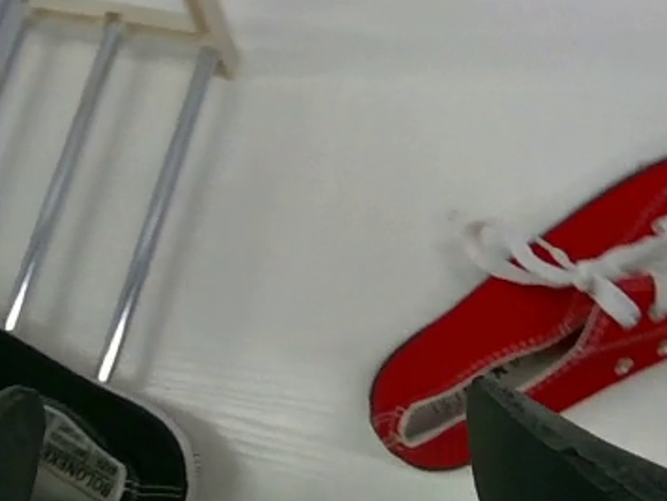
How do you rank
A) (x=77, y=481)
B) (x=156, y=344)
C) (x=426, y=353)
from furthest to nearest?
1. (x=156, y=344)
2. (x=426, y=353)
3. (x=77, y=481)

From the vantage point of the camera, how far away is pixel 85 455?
279 mm

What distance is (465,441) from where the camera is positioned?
308 millimetres

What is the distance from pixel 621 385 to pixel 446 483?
93 millimetres

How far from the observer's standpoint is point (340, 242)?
0.383 m

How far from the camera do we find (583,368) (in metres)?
0.314

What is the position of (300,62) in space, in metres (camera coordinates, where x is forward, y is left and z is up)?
(0.417, 0.019, 0.103)

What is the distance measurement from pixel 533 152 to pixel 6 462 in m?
0.322

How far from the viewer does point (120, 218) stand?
1.297ft

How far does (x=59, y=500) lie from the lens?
0.892 feet

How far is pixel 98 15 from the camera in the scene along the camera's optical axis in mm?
425

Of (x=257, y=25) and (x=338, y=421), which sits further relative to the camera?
(x=257, y=25)

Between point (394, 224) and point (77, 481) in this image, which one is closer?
point (77, 481)

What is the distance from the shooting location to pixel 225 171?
40.0 centimetres

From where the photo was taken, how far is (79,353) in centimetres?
37.4

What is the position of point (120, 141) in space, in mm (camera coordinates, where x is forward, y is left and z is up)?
(410, 118, 60)

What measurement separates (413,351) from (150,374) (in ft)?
0.440

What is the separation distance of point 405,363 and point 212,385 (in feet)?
0.328

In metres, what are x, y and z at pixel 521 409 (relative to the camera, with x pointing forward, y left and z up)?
(0.126, -0.032, -0.027)

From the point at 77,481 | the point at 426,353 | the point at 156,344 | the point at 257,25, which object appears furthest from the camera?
the point at 257,25

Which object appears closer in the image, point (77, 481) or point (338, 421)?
point (77, 481)

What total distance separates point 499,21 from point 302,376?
0.716 feet

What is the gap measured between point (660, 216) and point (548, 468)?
0.252m
